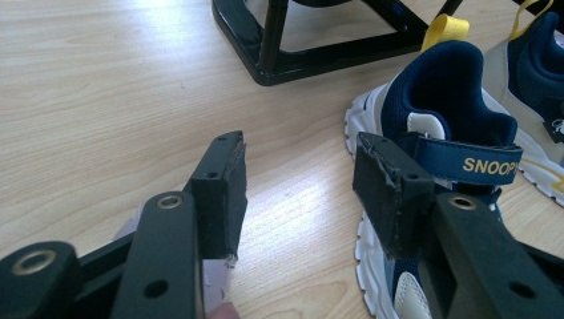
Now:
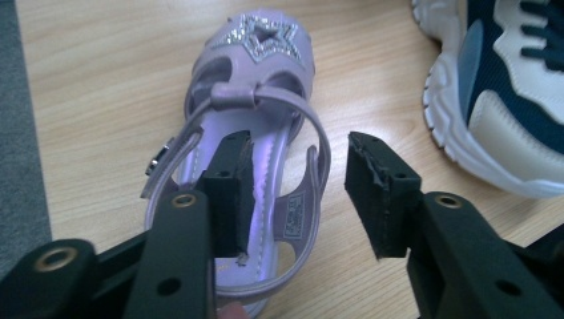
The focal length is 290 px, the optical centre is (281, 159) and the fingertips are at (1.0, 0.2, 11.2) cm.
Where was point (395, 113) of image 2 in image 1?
[326, 275]
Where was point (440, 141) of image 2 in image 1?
[372, 309]
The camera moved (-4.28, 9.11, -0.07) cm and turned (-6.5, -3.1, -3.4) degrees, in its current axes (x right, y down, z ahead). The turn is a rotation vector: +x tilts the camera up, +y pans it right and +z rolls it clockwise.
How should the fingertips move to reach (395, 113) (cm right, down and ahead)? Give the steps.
In image 1: (326, 275)
Lens distortion: small
Without the rotation = (326, 275) rotated by (6.5, 3.1, 3.4) degrees = (334, 242)
Shift in y = 242 - 113 = 129 px
Pixels from centre = 242 - 159 = 83 px
Depth = (focal length × move down - pixels from centre × move ahead) / shift = (290 × 9.11 - 83 × (-0.07)) / 129 = (2641.9 - (-5.81)) / 129 = 2647.71 / 129 = 20.5 cm
Right of the camera = (x - centre x) × depth / focal length = (395 - 281) × 20.5 / 290 = 8.1 cm
Down from the camera = (y - centre y) × depth / focal length = (113 - 159) × 20.5 / 290 = -3.3 cm
From the fingertips = (right, down, depth) - fingertips = (8.1, -3.3, 20.5) - (1.0, 0.2, 11.2) = (7.1, -3.5, 9.3) cm
Between the fingers? no
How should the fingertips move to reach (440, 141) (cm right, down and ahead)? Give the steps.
In image 1: (372, 309)
Lens distortion: small
Without the rotation = (372, 309) rotated by (6.5, 3.1, 3.4) degrees = (377, 277)
Shift in y = 277 - 141 = 136 px
Pixels from centre = 277 - 159 = 118 px
Depth = (focal length × move down - pixels from centre × move ahead) / shift = (290 × 9.11 - 118 × (-0.07)) / 136 = (2641.9 - (-8.26)) / 136 = 2650.16 / 136 = 19.5 cm
Right of the camera = (x - centre x) × depth / focal length = (440 - 281) × 19.5 / 290 = 10.7 cm
Down from the camera = (y - centre y) × depth / focal length = (141 - 159) × 19.5 / 290 = -1.2 cm
From the fingertips = (right, down, depth) - fingertips = (10.7, -1.2, 19.5) - (1.0, 0.2, 11.2) = (9.7, -1.4, 8.3) cm
Between the fingers? no
